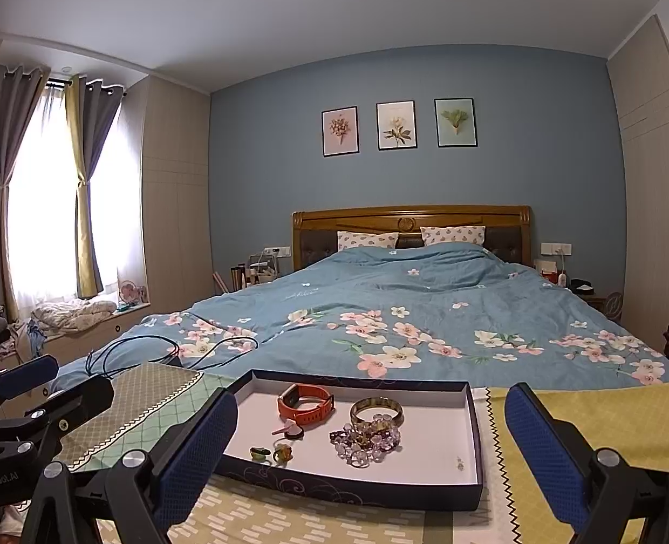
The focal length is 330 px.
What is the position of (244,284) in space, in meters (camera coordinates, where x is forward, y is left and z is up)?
(2.605, 0.728, -0.094)

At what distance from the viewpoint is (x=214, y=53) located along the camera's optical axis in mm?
2121

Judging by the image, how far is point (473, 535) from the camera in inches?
6.74

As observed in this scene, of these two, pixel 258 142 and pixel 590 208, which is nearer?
pixel 590 208

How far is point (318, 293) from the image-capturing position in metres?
1.248

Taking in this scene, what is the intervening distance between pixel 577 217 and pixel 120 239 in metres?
3.607

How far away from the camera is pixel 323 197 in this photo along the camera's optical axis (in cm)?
260.9

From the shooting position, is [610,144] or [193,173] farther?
[193,173]

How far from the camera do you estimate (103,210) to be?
86.57 inches

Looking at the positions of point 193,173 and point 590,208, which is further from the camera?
point 193,173

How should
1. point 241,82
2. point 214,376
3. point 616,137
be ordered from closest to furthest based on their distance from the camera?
1. point 214,376
2. point 616,137
3. point 241,82

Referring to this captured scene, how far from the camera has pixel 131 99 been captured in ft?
7.238

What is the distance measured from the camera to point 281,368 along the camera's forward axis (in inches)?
25.82

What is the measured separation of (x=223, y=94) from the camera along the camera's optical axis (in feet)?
9.311

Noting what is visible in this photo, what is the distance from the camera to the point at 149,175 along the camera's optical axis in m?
2.298

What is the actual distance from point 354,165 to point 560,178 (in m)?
1.578

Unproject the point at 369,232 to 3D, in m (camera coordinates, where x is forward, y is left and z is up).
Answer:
(2.380, -0.252, 0.283)

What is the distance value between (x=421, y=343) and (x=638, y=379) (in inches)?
20.92

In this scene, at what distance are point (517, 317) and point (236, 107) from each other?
295.4cm

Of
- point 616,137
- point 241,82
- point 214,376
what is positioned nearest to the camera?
point 214,376

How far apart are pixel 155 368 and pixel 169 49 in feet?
8.241

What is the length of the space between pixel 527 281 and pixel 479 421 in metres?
1.401

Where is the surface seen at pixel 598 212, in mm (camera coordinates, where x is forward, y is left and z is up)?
(1873, -1944, 499)
